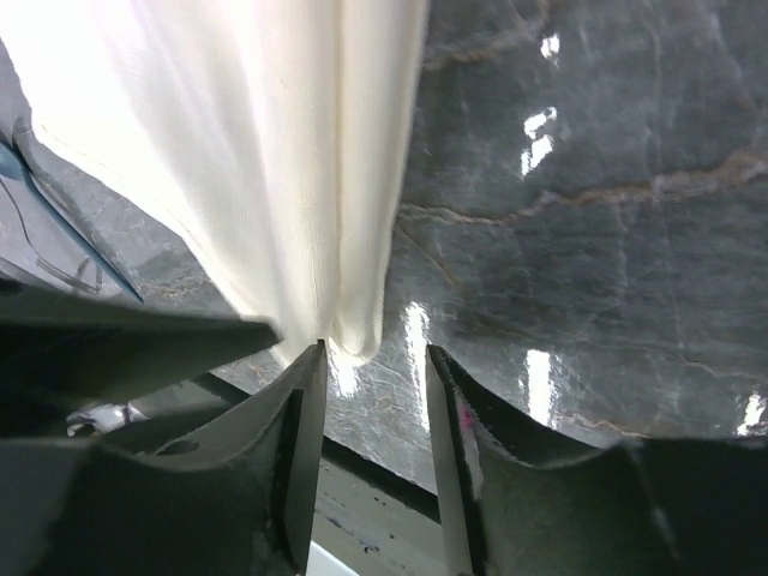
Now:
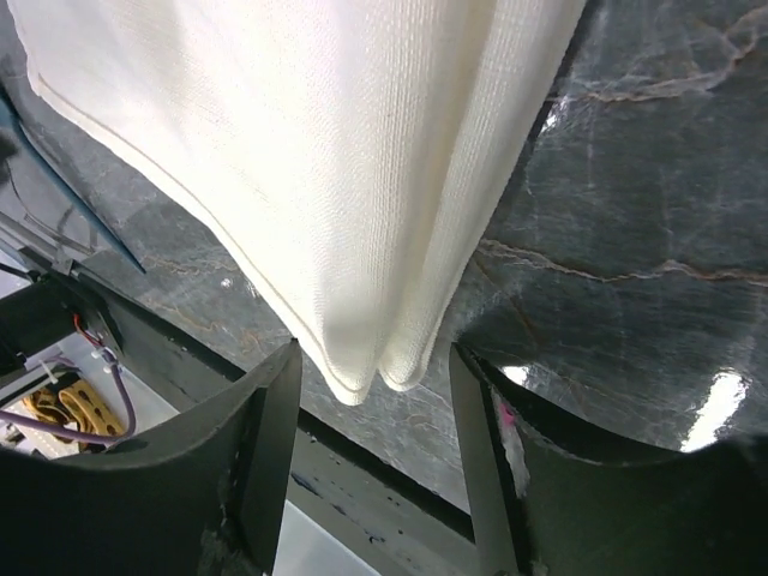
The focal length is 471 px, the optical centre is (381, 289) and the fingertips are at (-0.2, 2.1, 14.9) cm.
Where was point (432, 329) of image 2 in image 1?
[374, 298]
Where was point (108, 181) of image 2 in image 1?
[105, 216]
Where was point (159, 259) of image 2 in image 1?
[152, 285]
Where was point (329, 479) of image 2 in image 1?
[322, 490]
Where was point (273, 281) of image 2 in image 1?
[236, 282]
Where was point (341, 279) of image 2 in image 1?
[287, 264]
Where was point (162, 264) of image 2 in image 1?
[156, 289]
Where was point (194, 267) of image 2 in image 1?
[182, 286]
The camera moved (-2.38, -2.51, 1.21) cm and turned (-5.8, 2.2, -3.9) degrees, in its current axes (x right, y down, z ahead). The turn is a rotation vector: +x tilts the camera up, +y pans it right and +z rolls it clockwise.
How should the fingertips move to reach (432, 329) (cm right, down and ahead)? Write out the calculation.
Match in image 1: (374, 298)
Lens distortion: small
With the camera's turn undone = (374, 298) rotated by (5.8, -2.2, 3.9) degrees = (357, 249)
Shift in y = 249 - 329 = -80 px
Pixels from centre = 249 - 289 = -40 px
Depth = (focal length * move down - pixels from centre * move ahead) / shift = (471 * (-2.51) - (-40) * 1.21) / (-80) = (-1182.21 - (-48.4)) / (-80) = -1133.81 / (-80) = 14.2 cm
Right of the camera = (x - centre x) * depth / focal length = (432 - 381) * 14.2 / 471 = 1.5 cm
Down from the camera = (y - centre y) * depth / focal length = (329 - 289) * 14.2 / 471 = 1.2 cm
From the fingertips = (right, down, depth) - fingertips = (1.5, 1.2, 14.2) - (-0.2, 2.1, 14.9) = (1.7, -0.9, -0.7) cm
Between the fingers? maybe
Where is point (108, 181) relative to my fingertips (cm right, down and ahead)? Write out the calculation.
Match in image 1: (105, 216)
Lens distortion: small
With the camera's turn undone = (105, 216) rotated by (5.8, -2.2, 3.9) degrees = (81, 144)
Shift in y = 144 - 181 = -37 px
Pixels from centre = 144 - 289 = -145 px
Depth = (focal length * move down - pixels from centre * move ahead) / shift = (471 * (-2.51) - (-145) * 1.21) / (-37) = (-1182.21 - (-175.45)) / (-37) = -1006.76 / (-37) = 27.2 cm
Right of the camera ≈ -16.0 cm
Down from the camera ≈ -6.2 cm
From the fingertips = (right, down, depth) - fingertips = (-16.0, -6.2, 27.2) - (-0.2, 2.1, 14.9) = (-15.8, -8.3, 12.3) cm
Between the fingers? no
